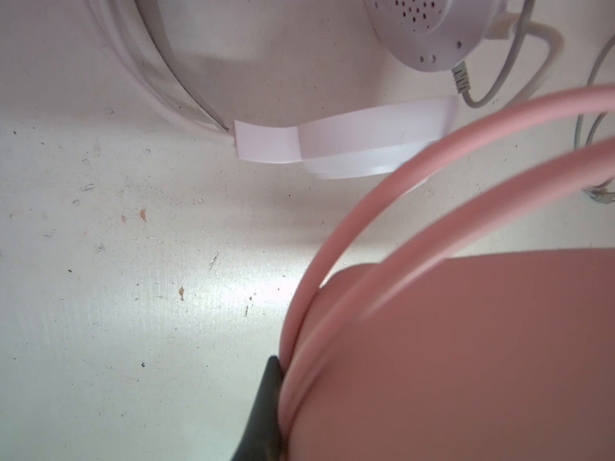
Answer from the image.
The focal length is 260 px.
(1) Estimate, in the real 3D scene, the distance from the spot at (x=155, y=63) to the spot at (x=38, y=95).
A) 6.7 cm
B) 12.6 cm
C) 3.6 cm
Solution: A
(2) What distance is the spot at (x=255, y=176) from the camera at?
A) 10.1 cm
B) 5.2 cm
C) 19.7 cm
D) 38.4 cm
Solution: C
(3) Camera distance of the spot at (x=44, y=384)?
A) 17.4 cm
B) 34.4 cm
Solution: A
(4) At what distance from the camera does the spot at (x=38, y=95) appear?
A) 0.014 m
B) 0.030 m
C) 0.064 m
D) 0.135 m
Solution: D
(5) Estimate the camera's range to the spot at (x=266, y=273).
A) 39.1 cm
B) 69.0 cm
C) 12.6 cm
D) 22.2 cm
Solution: D
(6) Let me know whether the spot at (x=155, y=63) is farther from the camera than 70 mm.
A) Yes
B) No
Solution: A
